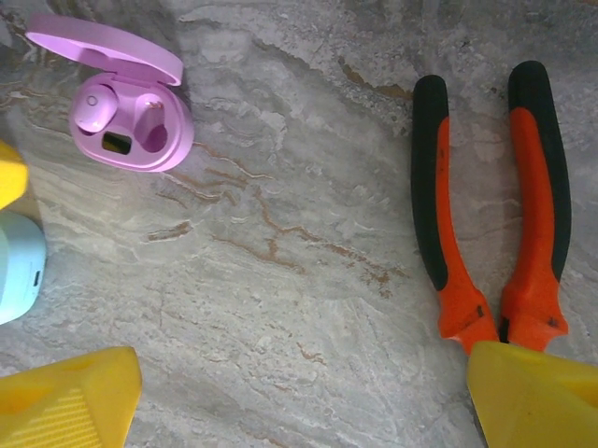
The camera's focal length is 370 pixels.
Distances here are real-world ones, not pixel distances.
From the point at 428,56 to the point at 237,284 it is 131 millimeters.
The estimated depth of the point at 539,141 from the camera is 129 millimeters.
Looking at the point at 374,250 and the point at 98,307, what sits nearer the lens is the point at 374,250.
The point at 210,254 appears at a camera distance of 176 millimeters.
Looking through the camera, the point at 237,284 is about 174 millimeters away.
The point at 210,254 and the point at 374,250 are 77 millimeters apart.
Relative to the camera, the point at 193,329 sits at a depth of 179 millimeters.
